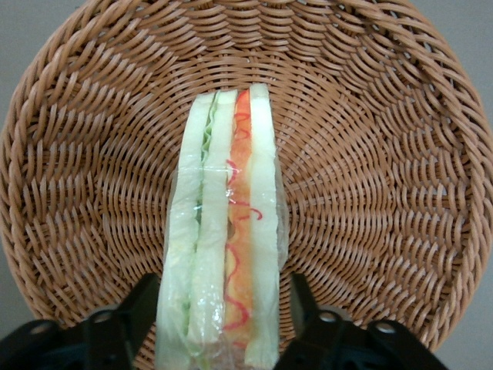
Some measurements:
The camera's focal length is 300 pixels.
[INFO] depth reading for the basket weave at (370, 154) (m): 0.20
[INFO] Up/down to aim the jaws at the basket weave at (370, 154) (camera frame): up
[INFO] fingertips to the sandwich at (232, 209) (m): 0.05
